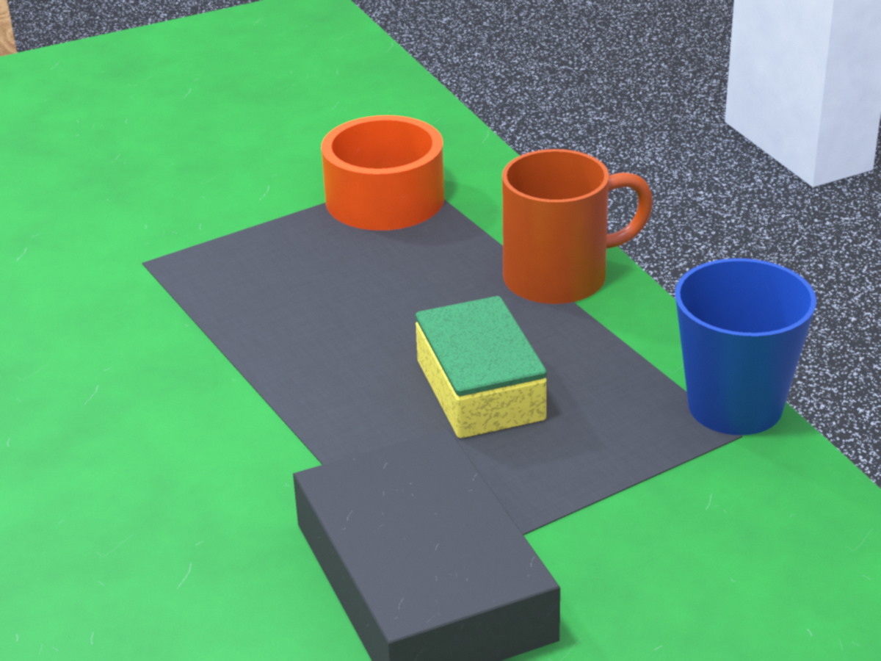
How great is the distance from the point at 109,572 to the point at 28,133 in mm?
554

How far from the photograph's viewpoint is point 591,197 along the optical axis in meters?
1.122

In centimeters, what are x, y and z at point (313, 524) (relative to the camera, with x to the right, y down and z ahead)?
(-7.1, 10.8, 93.8)

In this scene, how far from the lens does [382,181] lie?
4.018 feet

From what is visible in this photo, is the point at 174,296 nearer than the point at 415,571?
No

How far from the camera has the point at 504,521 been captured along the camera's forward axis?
3.008ft

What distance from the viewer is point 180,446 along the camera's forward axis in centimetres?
104.6

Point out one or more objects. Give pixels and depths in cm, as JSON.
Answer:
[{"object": "box", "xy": [426, 555], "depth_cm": 89.6}, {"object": "sponge", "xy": [481, 366], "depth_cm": 103.7}]

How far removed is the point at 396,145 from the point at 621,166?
1417 millimetres

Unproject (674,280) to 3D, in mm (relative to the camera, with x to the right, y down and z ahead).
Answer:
(334, -72, 2401)

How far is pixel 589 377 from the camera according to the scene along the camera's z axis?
3.579 ft

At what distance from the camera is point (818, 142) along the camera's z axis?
2.553m

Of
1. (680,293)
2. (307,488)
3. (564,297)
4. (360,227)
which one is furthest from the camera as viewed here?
(360,227)

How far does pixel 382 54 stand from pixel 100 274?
1.314 ft

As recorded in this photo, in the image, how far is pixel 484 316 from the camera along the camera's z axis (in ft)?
3.551

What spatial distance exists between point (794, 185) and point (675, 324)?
1538 mm

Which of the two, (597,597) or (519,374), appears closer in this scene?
(597,597)

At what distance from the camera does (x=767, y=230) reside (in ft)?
8.216
